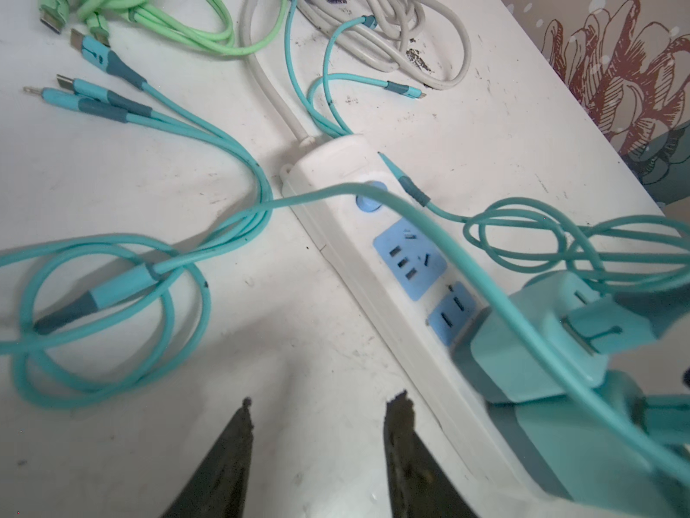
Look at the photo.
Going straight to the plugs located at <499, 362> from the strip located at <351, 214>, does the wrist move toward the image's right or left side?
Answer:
right
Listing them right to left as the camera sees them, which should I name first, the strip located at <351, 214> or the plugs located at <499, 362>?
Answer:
the plugs
